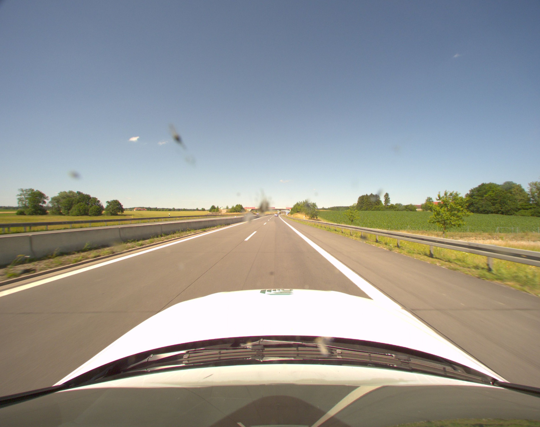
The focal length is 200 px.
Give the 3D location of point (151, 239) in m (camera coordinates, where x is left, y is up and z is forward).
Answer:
(7.00, -1.50, 11.53)

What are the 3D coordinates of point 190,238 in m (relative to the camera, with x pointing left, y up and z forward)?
(5.11, -1.61, 12.38)

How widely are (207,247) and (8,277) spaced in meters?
5.54

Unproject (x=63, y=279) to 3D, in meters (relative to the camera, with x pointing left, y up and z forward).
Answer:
(5.03, -1.60, 4.85)

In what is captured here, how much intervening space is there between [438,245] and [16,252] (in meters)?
13.0

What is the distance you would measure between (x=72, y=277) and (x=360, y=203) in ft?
124

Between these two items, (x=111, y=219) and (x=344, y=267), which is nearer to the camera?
(x=344, y=267)

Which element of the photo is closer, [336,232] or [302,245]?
[302,245]

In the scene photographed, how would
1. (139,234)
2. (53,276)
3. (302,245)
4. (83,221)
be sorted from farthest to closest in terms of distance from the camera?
(83,221) → (139,234) → (302,245) → (53,276)

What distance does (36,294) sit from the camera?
3.93 meters

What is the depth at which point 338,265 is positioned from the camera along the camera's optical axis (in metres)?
5.97

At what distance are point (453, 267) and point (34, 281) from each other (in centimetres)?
1057

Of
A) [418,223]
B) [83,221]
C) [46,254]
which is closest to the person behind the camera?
[46,254]

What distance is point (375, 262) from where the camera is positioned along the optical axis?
6162mm

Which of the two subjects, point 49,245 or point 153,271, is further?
point 49,245

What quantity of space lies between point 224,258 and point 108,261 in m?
3.79

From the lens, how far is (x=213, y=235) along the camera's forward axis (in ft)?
47.6

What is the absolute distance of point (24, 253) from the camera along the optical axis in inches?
243

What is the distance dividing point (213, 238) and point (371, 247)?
29.3 feet

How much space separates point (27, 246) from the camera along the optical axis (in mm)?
6281

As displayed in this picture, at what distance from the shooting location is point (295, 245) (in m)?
9.87

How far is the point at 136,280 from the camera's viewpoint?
4.71 metres

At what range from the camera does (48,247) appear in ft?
22.5
